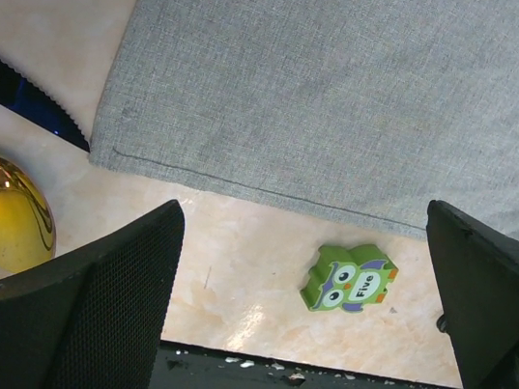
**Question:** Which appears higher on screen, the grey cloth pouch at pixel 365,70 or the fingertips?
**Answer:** The grey cloth pouch at pixel 365,70.

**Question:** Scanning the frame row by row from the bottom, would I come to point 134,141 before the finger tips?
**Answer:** No.

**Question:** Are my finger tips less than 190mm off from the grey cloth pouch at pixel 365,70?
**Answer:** Yes.

